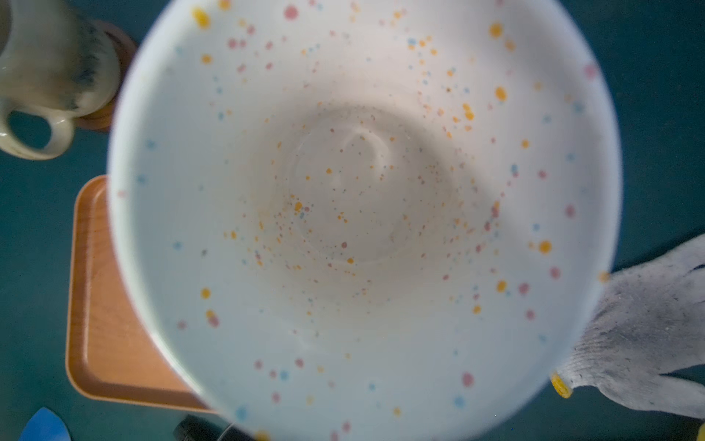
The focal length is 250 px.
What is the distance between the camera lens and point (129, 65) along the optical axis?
0.857ft

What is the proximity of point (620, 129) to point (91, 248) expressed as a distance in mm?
576

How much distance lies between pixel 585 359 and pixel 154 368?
1.473 ft

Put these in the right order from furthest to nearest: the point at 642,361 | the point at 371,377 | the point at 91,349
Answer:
the point at 91,349
the point at 642,361
the point at 371,377

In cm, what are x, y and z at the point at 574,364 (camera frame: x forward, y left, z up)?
(24.8, -22.1, -15.0)

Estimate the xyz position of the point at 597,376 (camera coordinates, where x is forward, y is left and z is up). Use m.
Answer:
(0.248, -0.243, -0.162)

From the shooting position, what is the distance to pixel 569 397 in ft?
0.84

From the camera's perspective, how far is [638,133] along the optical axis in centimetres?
25.4

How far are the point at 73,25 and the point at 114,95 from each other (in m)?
0.06

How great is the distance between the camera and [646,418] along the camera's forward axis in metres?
0.25

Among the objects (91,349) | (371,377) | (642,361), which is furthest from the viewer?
(91,349)

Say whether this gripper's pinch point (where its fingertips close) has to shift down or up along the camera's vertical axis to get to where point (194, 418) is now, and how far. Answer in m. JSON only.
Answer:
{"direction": "down", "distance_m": 0.165}

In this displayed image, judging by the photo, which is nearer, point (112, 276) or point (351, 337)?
point (351, 337)

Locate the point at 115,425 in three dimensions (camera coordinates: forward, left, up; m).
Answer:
(0.273, 0.263, -0.228)

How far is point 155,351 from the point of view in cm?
26.9

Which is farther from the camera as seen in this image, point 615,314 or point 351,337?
point 615,314

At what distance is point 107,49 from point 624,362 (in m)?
0.57

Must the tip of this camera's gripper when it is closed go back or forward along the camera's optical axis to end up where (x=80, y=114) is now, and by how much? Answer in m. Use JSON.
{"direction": "forward", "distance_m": 0.145}

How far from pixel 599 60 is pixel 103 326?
1.938 feet

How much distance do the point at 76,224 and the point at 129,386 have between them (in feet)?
0.57

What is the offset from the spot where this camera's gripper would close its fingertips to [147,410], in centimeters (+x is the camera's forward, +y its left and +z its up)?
(17.8, 22.6, -16.1)

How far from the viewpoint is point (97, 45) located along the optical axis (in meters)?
0.22

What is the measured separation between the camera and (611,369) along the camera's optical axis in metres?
0.25

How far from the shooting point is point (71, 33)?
0.20 m

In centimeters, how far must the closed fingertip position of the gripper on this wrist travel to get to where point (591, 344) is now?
29.6

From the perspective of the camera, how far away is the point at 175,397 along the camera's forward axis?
266 millimetres

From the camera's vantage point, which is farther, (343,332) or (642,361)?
(642,361)
